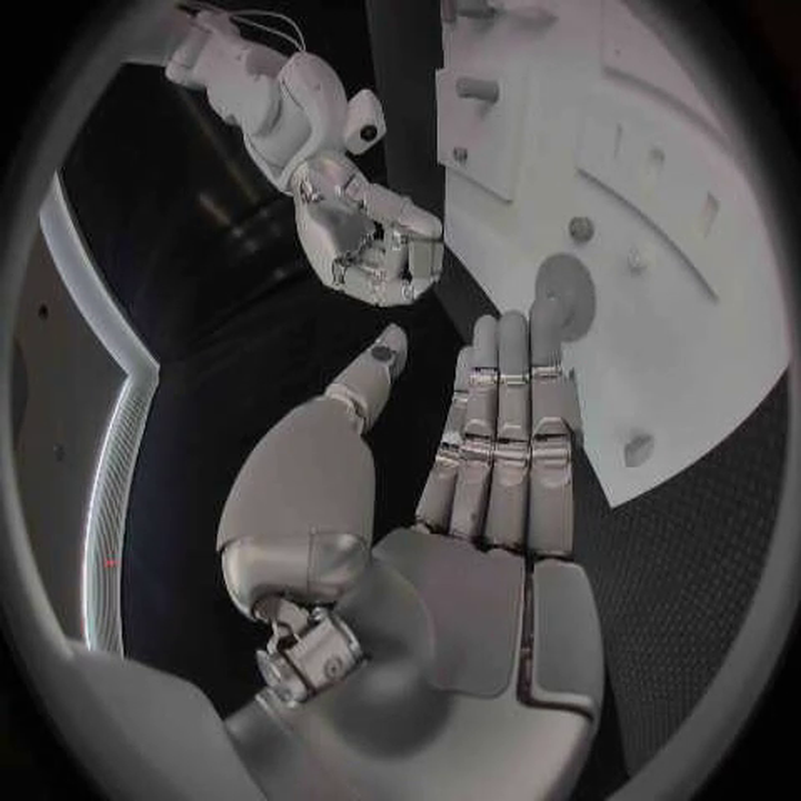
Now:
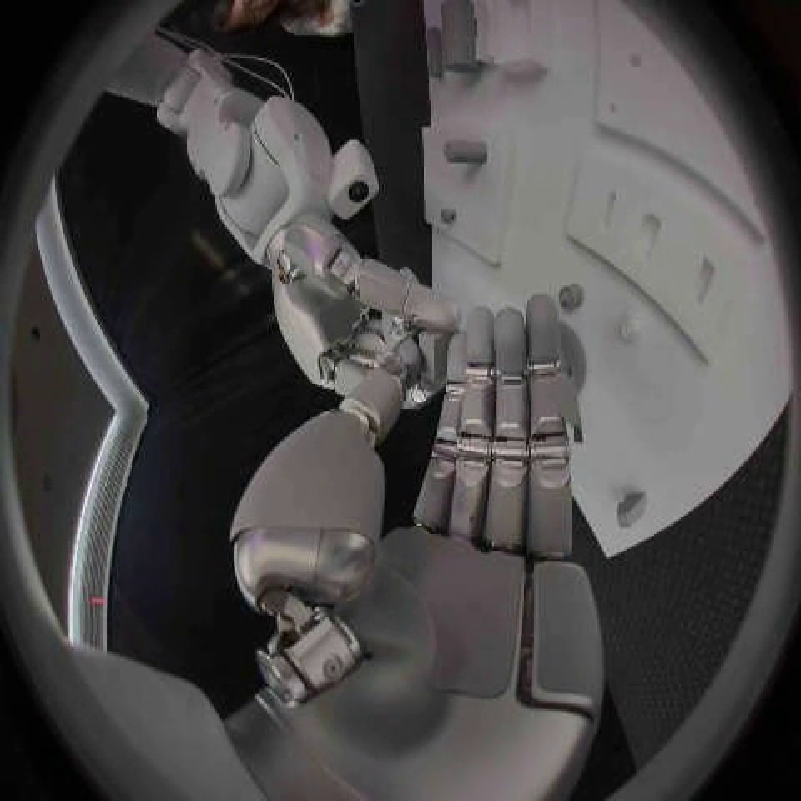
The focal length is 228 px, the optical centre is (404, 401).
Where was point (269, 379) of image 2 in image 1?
[281, 331]
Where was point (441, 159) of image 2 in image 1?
[454, 98]
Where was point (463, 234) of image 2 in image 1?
[475, 172]
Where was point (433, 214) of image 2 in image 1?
[445, 153]
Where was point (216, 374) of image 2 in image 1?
[227, 329]
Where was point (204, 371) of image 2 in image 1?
[215, 327]
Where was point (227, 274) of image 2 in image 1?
[235, 232]
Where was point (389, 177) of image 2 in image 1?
[402, 122]
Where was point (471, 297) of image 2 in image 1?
[483, 237]
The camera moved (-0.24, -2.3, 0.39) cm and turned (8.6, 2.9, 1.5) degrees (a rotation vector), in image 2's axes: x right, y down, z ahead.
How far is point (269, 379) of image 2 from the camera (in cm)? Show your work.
In image 1: (281, 331)
Lens distortion: too large to triangulate
Depth ≈ 99.4 cm
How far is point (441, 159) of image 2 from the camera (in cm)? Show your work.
In image 1: (454, 98)
Lens distortion: too large to triangulate
Depth ≈ 19.7 cm
